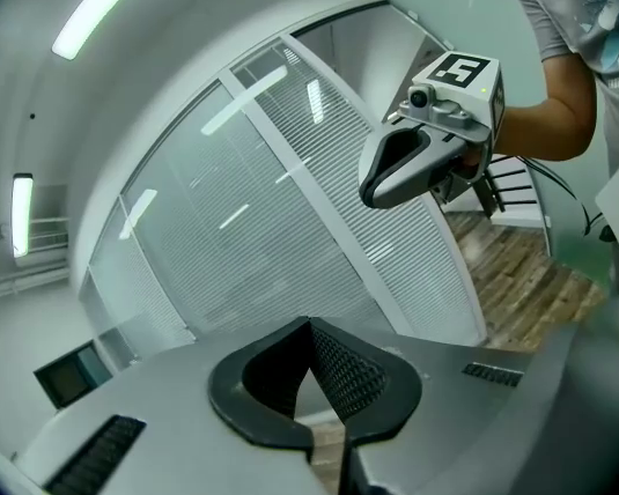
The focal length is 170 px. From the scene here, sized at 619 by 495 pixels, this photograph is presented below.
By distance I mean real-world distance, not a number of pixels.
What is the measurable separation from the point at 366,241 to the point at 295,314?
0.571m

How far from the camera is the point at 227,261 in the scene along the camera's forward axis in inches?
38.33

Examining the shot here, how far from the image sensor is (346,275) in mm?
916

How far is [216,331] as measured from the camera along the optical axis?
108.1 cm

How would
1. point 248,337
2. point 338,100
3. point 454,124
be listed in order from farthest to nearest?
1. point 248,337
2. point 338,100
3. point 454,124

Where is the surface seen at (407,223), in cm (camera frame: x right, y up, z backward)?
(51.0, 11.7, -83.4)

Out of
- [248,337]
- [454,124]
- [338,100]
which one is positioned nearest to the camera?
[454,124]

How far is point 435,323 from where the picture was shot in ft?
2.992

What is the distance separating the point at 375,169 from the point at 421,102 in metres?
0.103

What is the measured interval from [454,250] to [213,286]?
1443 millimetres

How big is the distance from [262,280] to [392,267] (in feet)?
2.366

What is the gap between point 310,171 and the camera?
32.71 inches

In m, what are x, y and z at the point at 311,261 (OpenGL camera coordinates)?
(0.012, -0.077, -0.922)

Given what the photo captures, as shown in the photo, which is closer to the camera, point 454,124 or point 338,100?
point 454,124

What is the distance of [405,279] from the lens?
888 mm

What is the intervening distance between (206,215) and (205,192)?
139 mm

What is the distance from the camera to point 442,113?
4.64 inches

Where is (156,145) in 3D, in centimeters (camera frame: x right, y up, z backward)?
(-107.7, 70.2, -86.0)

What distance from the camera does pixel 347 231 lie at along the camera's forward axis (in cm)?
86.9

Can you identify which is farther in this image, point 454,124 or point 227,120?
point 227,120

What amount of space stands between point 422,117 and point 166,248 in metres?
1.421

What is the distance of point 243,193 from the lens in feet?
2.908

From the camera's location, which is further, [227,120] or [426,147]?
[227,120]
